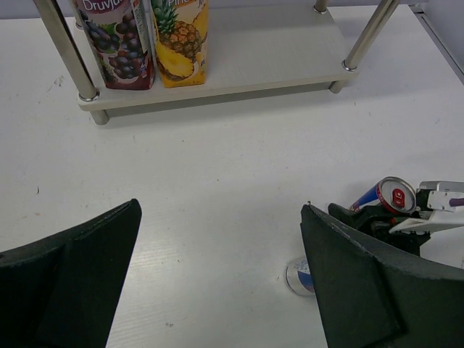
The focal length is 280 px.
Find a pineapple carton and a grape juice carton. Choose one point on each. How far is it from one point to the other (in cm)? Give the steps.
Pineapple carton: at (179, 19), depth: about 34.5 cm
Grape juice carton: at (114, 25), depth: about 33.1 cm
Difference across the image: about 7.5 cm
Depth difference = 34.5 - 33.1 = 1.4 cm
Straight-line distance = sqrt(difference across the image^2 + depth difference^2) = sqrt(7.5^2 + 1.4^2) = 7.6 cm
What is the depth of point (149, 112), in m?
0.507
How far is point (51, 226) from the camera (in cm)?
40.9
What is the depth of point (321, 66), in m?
0.517
